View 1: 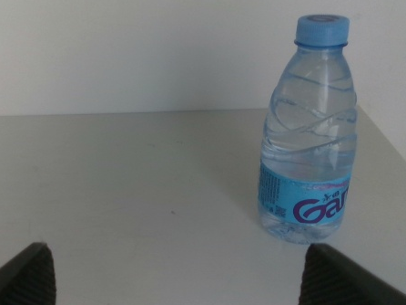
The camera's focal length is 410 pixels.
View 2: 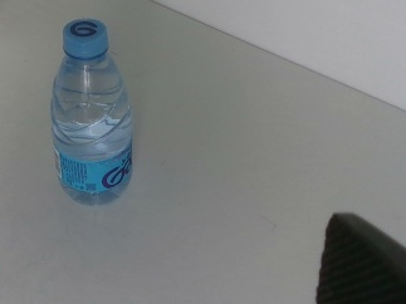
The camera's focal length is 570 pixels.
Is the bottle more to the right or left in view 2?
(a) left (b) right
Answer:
a
